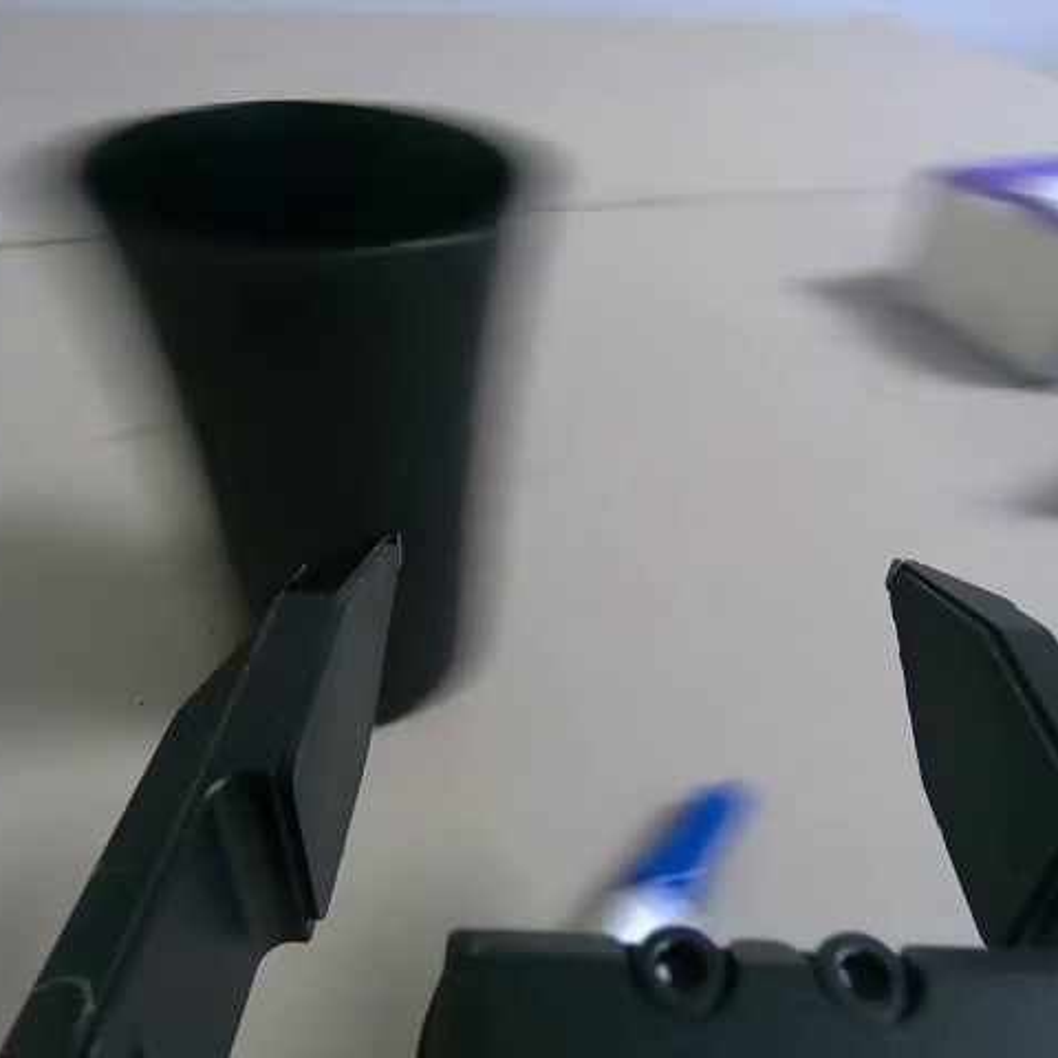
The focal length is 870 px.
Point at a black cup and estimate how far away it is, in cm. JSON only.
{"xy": [270, 276], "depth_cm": 13.2}
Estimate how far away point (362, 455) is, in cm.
16.1
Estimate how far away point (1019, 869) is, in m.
0.09
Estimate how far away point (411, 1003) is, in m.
0.17
